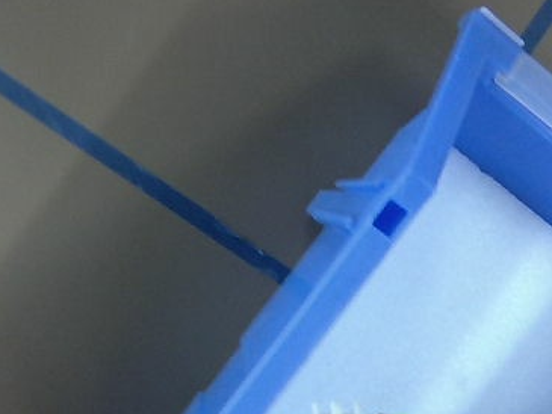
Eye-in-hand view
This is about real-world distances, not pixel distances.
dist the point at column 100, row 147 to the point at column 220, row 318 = 10 centimeters
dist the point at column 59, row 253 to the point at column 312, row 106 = 15 centimeters
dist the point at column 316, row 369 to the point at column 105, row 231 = 13 centimeters
